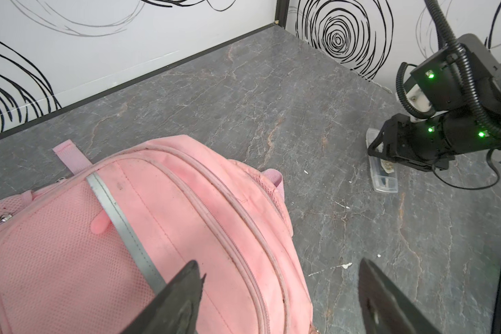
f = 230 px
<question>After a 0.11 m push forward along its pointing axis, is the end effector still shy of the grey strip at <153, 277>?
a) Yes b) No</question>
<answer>b</answer>
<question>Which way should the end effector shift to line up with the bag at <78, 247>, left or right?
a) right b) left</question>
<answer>b</answer>
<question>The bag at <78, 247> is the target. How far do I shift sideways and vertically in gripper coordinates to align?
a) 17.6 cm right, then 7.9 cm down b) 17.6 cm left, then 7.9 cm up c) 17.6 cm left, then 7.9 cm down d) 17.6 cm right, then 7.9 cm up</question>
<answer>c</answer>
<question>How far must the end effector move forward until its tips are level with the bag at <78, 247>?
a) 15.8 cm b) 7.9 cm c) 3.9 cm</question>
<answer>b</answer>
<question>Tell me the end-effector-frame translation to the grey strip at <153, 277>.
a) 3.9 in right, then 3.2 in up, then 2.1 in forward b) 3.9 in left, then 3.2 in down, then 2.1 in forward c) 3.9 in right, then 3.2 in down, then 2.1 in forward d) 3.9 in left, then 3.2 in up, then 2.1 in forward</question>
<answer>b</answer>
